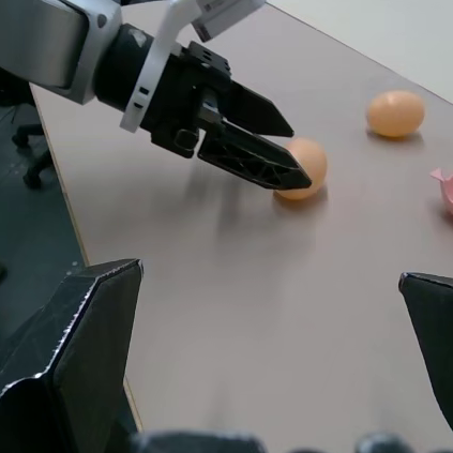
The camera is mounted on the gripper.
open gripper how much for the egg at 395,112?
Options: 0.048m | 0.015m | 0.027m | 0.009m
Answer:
0.048m
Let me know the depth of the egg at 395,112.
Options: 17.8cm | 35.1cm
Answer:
35.1cm
